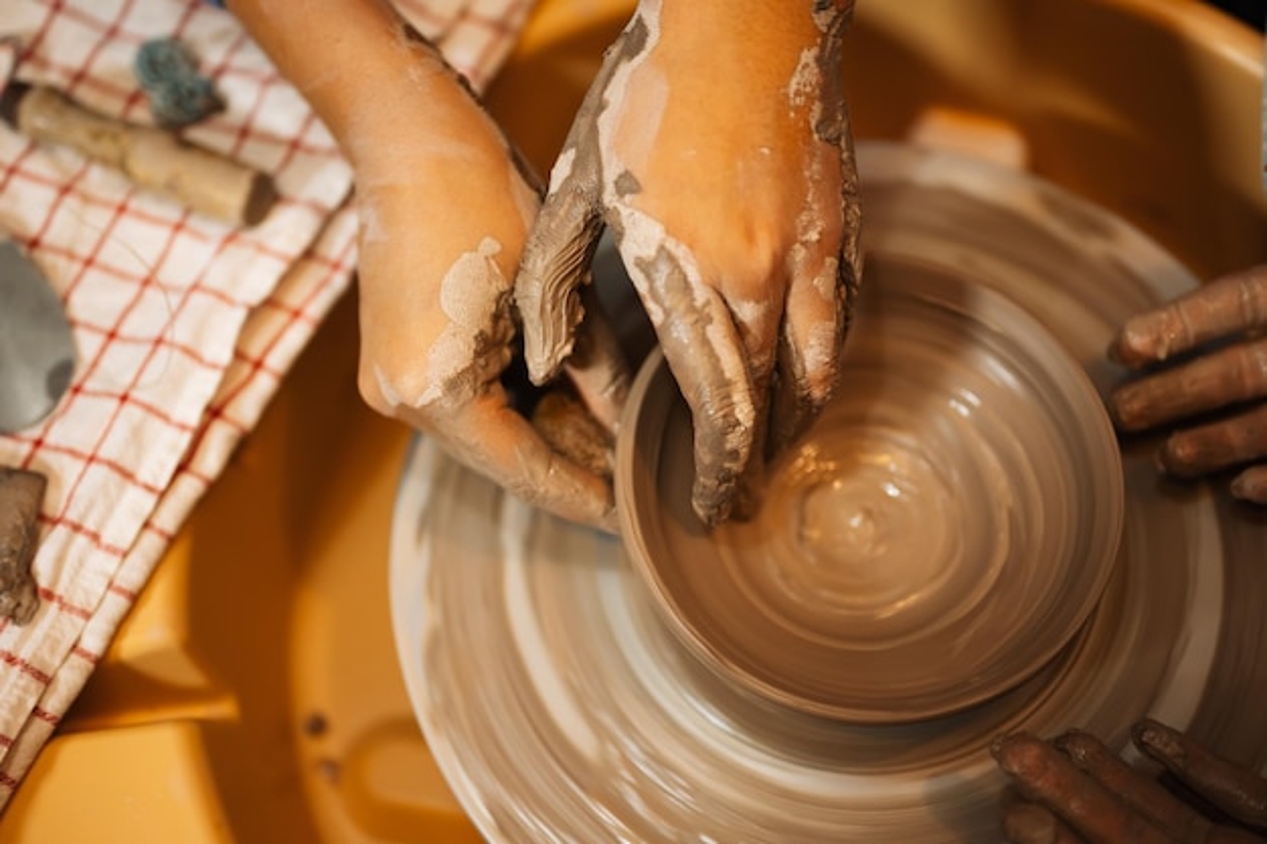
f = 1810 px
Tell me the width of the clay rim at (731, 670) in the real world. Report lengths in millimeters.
around 168 mm

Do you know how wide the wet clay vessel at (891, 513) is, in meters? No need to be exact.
around 0.17 m

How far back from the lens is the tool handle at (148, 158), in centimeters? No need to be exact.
around 68 cm

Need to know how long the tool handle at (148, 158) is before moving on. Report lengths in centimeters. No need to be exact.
around 10 cm

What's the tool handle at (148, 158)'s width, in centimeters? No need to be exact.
around 2 cm

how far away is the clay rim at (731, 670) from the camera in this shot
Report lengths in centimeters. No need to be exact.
around 57 cm

